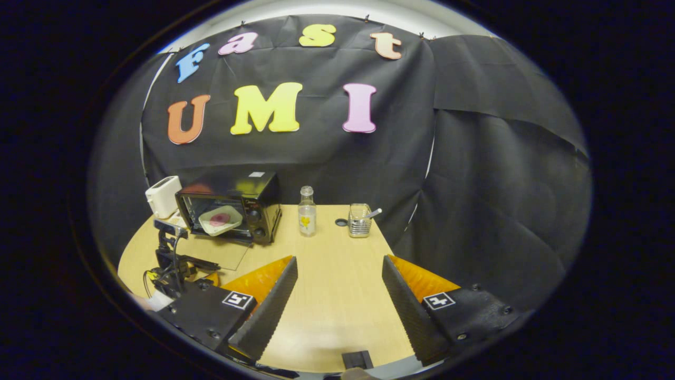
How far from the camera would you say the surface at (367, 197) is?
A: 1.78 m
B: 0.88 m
B
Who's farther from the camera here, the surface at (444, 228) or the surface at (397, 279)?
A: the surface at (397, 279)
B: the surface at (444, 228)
B
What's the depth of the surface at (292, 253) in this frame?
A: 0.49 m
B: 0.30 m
A
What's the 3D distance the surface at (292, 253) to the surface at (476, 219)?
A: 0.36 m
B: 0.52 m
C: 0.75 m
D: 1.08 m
C
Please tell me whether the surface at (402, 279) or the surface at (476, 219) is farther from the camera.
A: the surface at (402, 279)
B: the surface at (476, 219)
B
